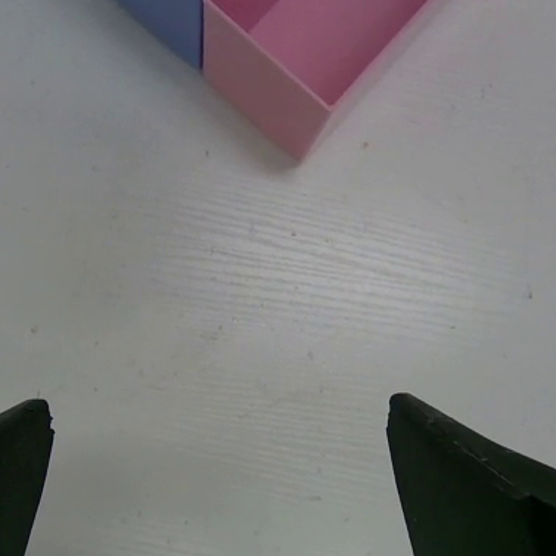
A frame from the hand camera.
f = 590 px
If I push the darker blue bin at (165, 3) from its left side, will it move toward the centre or away from the centre of the photo?
[a] away from the centre
[b] toward the centre
Answer:
b
Where should a robot be, left or right of the darker blue bin at (165, 3), to pull it away from the side edge of the picture it's nearest?
[a] left
[b] right
Answer:
b
